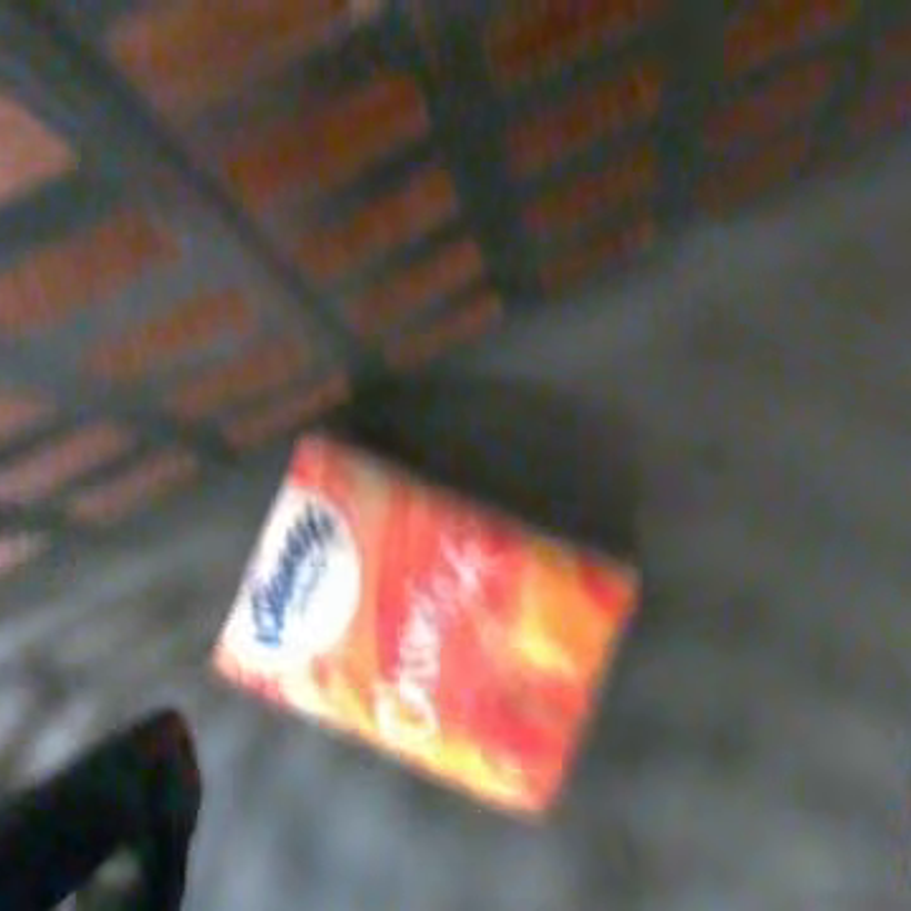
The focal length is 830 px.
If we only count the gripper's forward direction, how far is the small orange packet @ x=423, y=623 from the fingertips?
approximately 6.0 cm

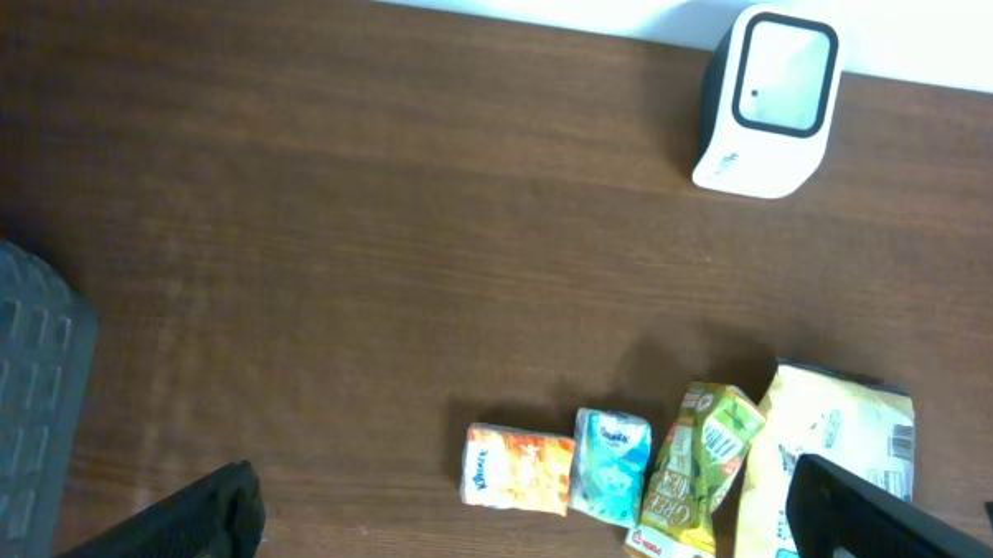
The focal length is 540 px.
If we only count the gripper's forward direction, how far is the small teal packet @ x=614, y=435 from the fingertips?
approximately 22.4 cm

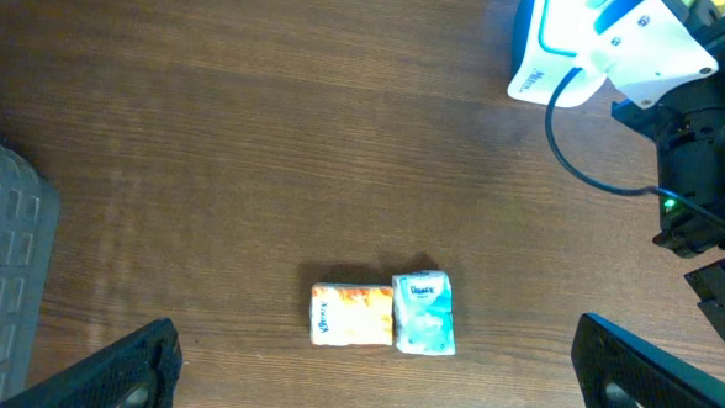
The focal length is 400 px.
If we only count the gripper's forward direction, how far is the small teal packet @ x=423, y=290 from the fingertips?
approximately 22.4 cm

